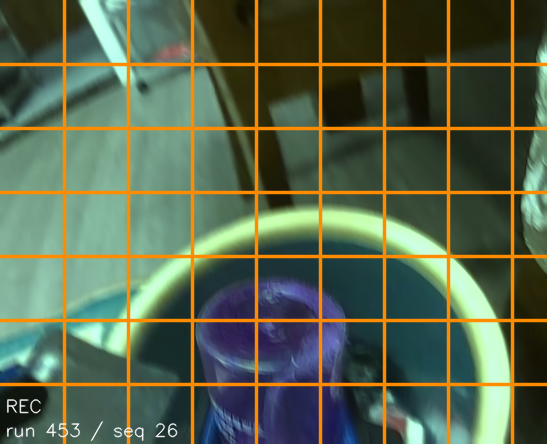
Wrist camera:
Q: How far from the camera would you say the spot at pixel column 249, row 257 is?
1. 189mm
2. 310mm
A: 2. 310mm
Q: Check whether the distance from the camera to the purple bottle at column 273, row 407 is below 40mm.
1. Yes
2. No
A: 2. No
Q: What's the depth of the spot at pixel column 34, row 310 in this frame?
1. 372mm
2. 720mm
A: 2. 720mm
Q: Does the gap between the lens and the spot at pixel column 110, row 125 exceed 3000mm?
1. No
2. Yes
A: 1. No
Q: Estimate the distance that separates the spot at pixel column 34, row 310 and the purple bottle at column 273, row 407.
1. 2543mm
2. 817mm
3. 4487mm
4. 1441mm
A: 2. 817mm
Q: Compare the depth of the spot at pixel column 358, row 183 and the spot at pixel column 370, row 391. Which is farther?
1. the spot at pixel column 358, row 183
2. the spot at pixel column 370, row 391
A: 1. the spot at pixel column 358, row 183
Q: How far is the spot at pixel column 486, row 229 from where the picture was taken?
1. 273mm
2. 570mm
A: 2. 570mm
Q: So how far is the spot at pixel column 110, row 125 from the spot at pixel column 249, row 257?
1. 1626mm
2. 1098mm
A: 2. 1098mm
